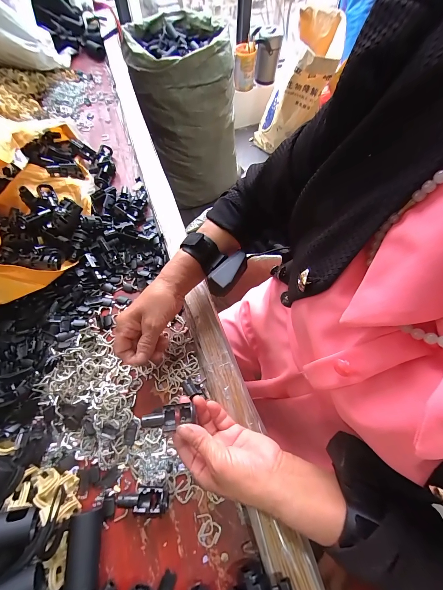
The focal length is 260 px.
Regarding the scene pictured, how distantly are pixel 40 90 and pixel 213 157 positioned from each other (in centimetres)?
62.4

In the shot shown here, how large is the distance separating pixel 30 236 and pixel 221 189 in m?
1.076

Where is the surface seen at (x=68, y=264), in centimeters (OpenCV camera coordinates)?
(-25.2, -5.1, 42.6)

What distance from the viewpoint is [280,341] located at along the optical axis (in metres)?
0.351

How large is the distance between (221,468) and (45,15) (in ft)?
4.063

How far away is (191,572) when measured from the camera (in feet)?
0.874

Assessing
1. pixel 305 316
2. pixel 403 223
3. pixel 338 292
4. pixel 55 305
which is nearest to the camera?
pixel 403 223

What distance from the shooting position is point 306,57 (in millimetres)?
1051

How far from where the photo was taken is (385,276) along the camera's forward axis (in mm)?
171

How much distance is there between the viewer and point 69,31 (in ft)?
2.644

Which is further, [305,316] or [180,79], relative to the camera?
[180,79]

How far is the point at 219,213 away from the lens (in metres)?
0.351

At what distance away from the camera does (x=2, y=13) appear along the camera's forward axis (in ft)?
1.981

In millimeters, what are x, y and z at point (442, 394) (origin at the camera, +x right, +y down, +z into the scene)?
(125, 56, 146)

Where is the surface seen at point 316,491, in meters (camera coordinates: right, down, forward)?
(0.083, 0.173, 0.228)

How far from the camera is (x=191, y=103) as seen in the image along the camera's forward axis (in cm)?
90.4

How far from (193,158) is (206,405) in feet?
3.462

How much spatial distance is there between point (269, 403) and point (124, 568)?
0.795ft

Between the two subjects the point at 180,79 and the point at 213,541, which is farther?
the point at 180,79

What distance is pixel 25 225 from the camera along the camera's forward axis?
1.381 feet

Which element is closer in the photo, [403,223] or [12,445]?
[403,223]

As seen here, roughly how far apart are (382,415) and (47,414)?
0.359 metres

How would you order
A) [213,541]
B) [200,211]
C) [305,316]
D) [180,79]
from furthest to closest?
[200,211], [180,79], [213,541], [305,316]
